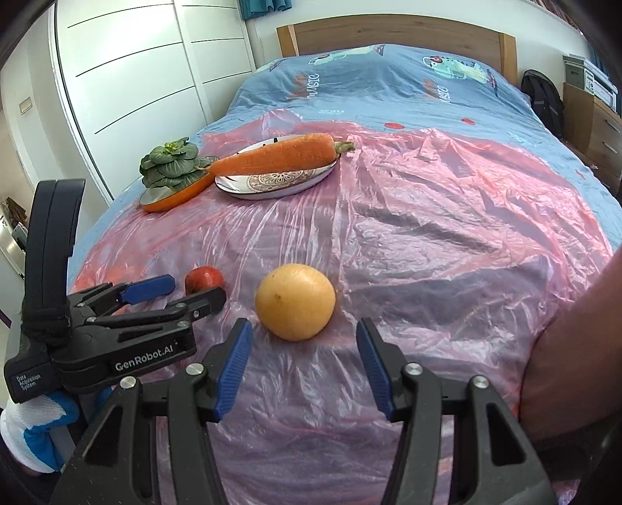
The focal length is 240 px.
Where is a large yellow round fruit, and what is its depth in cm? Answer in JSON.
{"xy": [294, 298], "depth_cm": 14.1}
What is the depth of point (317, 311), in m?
0.145
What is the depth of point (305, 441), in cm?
10.8
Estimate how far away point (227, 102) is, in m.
1.204
